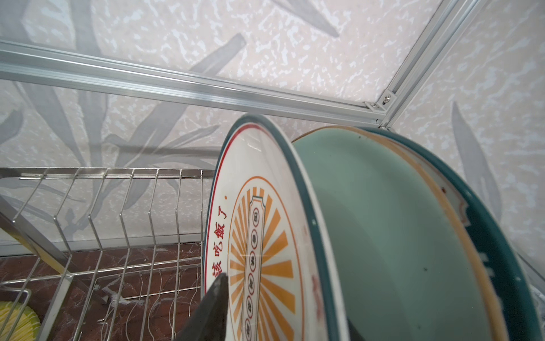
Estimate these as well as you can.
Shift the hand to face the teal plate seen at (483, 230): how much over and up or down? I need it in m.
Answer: 0.091 right, 0.032 up
